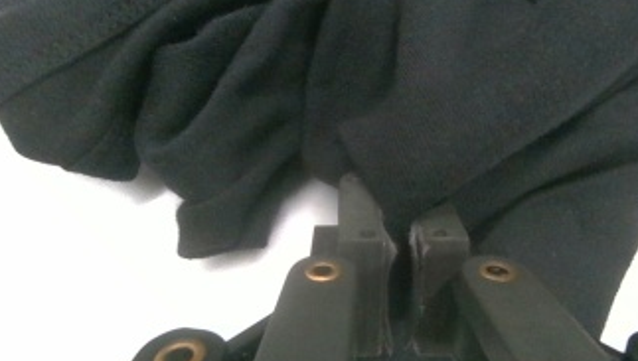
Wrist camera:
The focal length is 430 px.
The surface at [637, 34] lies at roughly 93 millimeters from the camera.
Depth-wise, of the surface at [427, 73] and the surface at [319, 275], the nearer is the surface at [319, 275].
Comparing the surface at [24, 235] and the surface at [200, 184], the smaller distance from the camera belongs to the surface at [200, 184].
